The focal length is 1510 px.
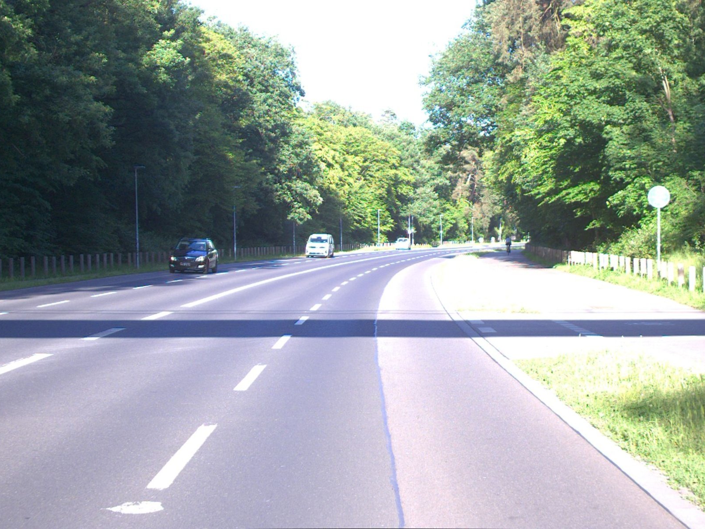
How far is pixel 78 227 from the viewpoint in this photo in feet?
247

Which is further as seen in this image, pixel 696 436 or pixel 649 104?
pixel 649 104

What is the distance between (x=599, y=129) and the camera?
192ft

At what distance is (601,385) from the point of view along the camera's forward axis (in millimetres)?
15824

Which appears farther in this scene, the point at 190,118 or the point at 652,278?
the point at 190,118

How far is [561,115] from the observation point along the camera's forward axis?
207ft

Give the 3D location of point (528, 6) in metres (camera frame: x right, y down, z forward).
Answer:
(8.52, -12.38, 72.98)

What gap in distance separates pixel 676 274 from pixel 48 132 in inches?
986

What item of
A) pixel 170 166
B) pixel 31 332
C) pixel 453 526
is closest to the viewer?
pixel 453 526

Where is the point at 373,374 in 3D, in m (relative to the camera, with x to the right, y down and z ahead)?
(0.24, 1.25, 17.21)

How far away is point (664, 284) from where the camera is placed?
43.0 metres

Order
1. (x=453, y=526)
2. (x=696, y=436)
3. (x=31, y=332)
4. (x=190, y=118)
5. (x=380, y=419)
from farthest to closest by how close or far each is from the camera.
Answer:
1. (x=190, y=118)
2. (x=31, y=332)
3. (x=380, y=419)
4. (x=696, y=436)
5. (x=453, y=526)

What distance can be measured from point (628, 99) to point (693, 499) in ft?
168

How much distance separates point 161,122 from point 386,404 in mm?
58888

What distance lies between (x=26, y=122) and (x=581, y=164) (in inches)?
922

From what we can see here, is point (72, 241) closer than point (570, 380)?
No

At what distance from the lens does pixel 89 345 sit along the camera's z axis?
21282mm

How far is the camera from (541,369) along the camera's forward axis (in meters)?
18.2

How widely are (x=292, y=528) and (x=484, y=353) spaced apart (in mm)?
12890

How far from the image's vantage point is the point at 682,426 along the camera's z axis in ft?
40.8

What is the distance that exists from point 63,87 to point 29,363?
101 feet

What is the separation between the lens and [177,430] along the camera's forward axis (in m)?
12.2

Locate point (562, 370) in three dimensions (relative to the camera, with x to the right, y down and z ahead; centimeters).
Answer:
(249, 124, 1789)
